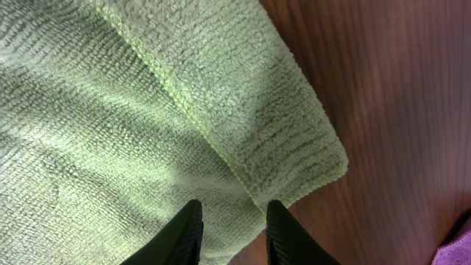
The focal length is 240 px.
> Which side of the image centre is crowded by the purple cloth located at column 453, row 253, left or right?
right
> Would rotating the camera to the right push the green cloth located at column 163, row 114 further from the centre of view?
yes
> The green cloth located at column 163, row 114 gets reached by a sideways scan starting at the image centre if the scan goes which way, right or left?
left
